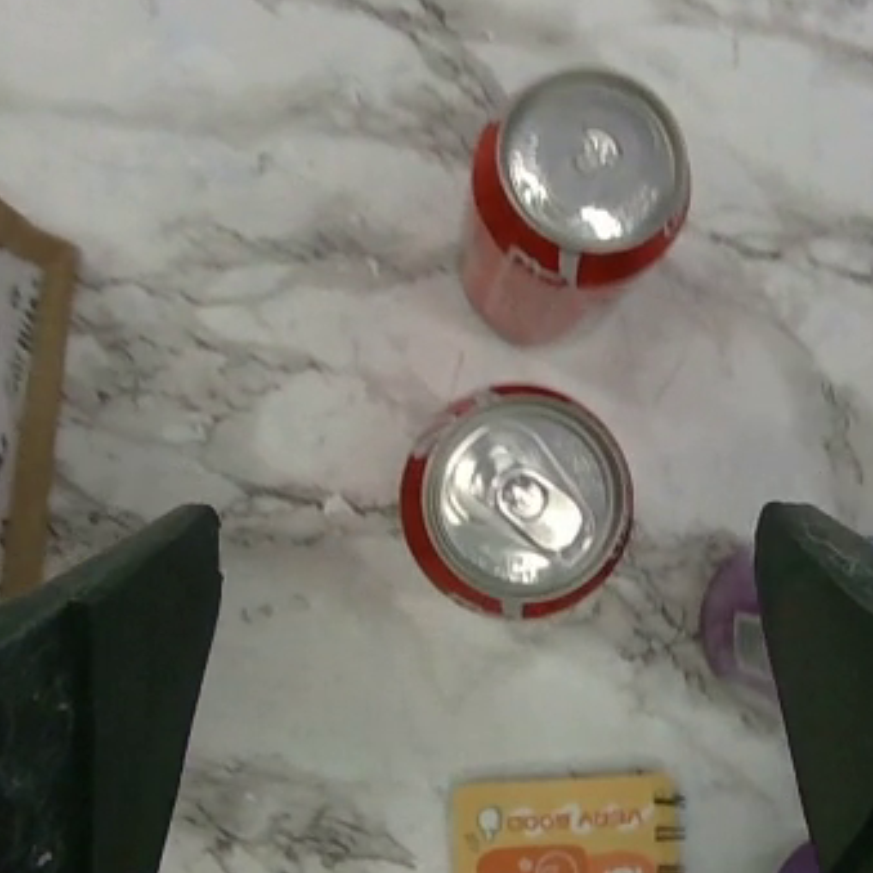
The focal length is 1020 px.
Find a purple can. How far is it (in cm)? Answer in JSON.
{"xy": [732, 642], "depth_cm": 36.2}
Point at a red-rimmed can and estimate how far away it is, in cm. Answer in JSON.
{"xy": [516, 488], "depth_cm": 26.7}
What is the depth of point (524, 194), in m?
0.280
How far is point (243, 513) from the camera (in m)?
0.367
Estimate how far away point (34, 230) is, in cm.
35.4
